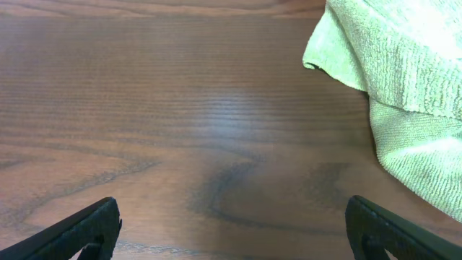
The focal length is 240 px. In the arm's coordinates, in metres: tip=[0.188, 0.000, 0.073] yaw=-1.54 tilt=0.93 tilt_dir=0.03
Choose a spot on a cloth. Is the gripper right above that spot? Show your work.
Cloth: pixel (385, 42)
Going straight down, the gripper lands at: (228, 233)
Error right in the picture: about 0.118 m
Error up in the picture: about 0.127 m
Picture right, in the arm's axes = (cos(yaw), sin(yaw)) = (cos(-1.54), sin(-1.54)) = (0.031, -1.000)
Picture up, in the arm's axes = (-sin(yaw), cos(yaw)) = (1.000, 0.031)
Move = error right * picture right + error up * picture up = 0.118 * (0.031, -1.000) + 0.127 * (1.000, 0.031) = (0.131, -0.114) m
Goal = tip + move = (0.188, 0.000) + (0.131, -0.114) = (0.319, -0.114) m
Distance to move = sqrt(0.131^2 + (-0.114)^2) = 0.174 m
Lined up (within 0.02 m)? 0.174 >= 0.02, so no
